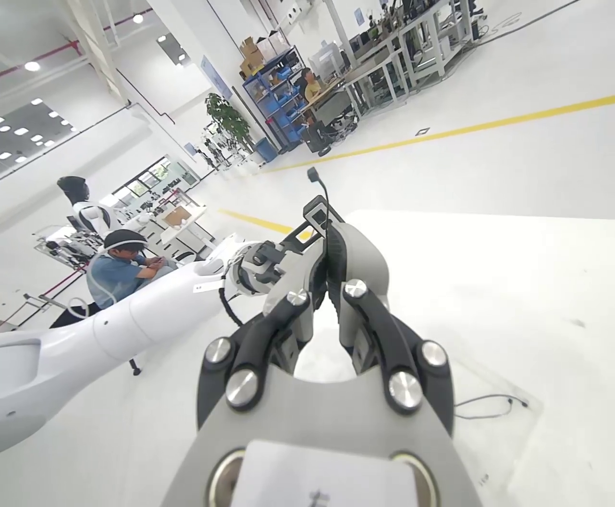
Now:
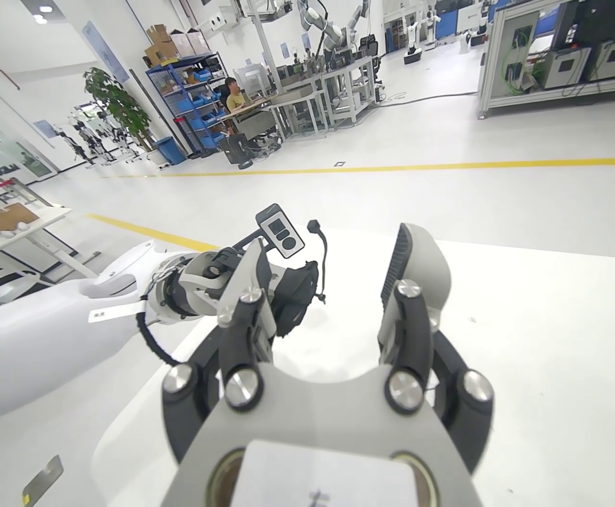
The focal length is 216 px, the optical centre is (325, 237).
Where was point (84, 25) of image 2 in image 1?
[201, 60]
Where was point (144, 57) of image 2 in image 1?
[240, 72]
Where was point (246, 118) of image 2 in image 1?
[322, 104]
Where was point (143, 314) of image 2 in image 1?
[223, 289]
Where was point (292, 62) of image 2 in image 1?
[367, 27]
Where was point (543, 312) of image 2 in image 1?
out of view
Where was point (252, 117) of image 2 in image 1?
[328, 101]
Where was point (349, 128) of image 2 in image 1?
[436, 85]
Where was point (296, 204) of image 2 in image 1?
[369, 187]
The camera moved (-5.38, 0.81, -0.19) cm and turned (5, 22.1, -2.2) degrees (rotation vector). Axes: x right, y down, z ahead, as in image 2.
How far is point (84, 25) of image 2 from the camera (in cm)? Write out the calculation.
In image 1: (201, 60)
Lens distortion: too large to triangulate
Depth by eye ≈ 350.8 cm
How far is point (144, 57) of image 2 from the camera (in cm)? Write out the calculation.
In image 1: (240, 72)
Lens distortion: small
With the camera's turn undone = (240, 72) rotated by (-5, -22.1, 2.2) degrees = (140, 57)
Disparity in x = 140 - 144 = -4 px, too small to triangulate
Depth by eye ≈ 393.3 cm
